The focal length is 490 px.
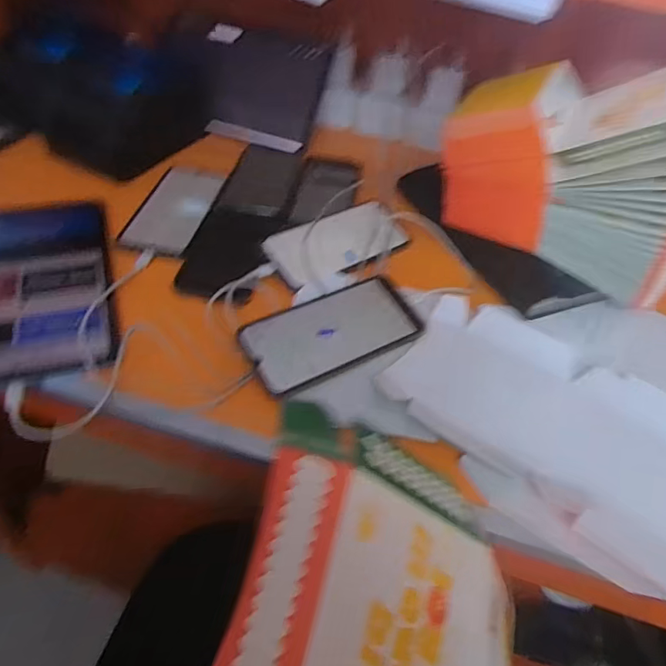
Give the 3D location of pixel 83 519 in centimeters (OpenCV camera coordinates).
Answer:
(-54.6, 40.9, 108.3)

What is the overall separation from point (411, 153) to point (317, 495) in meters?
0.560

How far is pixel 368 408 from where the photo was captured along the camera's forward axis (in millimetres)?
402

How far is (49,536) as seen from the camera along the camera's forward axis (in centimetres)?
103.3

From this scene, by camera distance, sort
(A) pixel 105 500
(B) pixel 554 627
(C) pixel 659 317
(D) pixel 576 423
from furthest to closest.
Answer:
(A) pixel 105 500, (B) pixel 554 627, (C) pixel 659 317, (D) pixel 576 423

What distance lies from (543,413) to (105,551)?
1.115 meters

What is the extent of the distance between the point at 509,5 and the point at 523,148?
11.7cm

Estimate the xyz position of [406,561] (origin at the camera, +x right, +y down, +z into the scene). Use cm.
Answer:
(3.2, 9.8, 21.3)

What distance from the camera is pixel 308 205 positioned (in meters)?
0.598

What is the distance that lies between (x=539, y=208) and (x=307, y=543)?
0.430 meters

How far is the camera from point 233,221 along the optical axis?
1.801 feet

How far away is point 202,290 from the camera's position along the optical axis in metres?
0.510

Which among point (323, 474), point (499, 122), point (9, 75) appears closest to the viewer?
point (323, 474)

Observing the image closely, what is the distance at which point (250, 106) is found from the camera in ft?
2.479

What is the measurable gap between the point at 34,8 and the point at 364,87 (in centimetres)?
44.8

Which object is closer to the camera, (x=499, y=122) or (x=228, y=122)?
(x=499, y=122)

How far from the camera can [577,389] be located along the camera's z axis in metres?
0.441

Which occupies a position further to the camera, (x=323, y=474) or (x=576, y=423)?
(x=576, y=423)

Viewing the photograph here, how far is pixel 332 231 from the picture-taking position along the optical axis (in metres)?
0.537

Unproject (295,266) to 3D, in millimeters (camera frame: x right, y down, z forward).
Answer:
(-39, -69, 514)

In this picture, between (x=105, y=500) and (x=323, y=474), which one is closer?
(x=323, y=474)

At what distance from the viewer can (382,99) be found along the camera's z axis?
0.723 m

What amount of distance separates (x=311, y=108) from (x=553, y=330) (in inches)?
18.23
